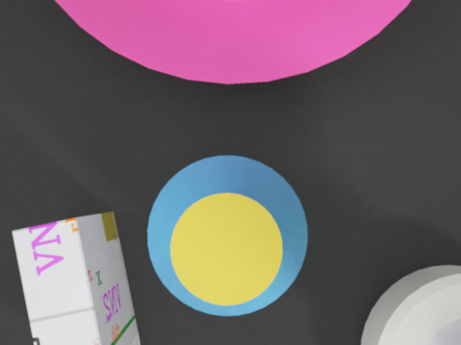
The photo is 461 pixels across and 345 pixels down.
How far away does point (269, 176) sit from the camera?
0.175 meters

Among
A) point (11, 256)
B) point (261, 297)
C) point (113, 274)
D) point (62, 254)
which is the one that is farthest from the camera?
point (11, 256)

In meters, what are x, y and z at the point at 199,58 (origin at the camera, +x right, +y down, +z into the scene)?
(-0.016, -0.059, 0.265)

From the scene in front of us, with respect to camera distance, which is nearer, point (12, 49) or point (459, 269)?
point (459, 269)

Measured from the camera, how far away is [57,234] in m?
0.212

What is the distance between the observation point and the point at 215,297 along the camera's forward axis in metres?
0.136

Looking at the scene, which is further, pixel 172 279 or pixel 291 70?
pixel 291 70

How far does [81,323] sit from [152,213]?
0.066 m

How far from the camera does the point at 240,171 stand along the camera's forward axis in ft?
0.561

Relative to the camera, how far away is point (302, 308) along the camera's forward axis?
0.917 ft

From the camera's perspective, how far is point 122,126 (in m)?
0.284

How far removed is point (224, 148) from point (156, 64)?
2.31 inches

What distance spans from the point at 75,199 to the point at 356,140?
159 millimetres

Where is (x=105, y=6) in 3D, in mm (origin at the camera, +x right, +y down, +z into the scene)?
(-66, -87, 268)

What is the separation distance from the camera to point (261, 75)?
0.853 ft

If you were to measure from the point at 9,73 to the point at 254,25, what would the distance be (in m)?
0.138

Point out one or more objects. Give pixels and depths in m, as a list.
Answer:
- bottle (227,235): 0.137 m

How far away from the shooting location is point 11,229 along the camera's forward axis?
0.281 meters
